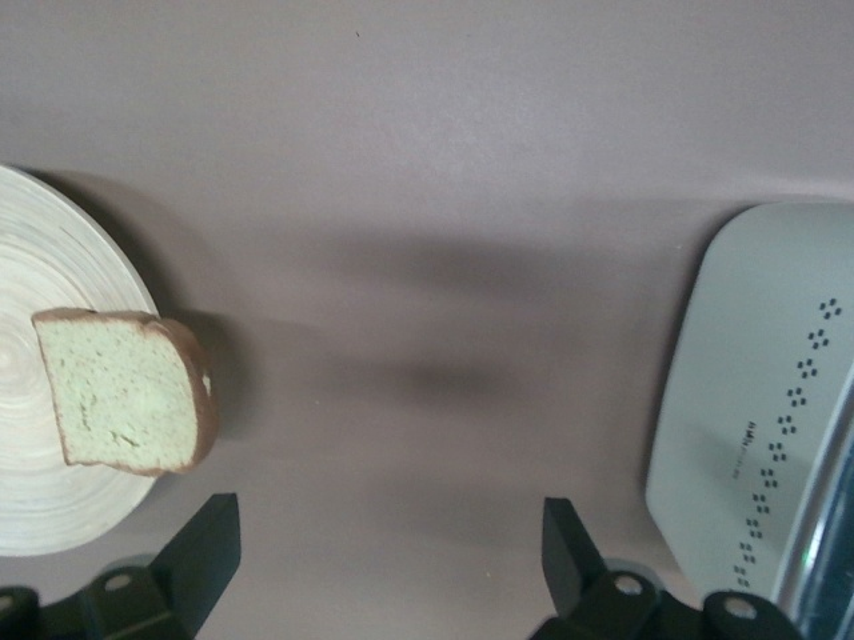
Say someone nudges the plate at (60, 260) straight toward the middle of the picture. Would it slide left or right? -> right
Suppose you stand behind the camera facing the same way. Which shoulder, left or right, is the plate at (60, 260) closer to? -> left
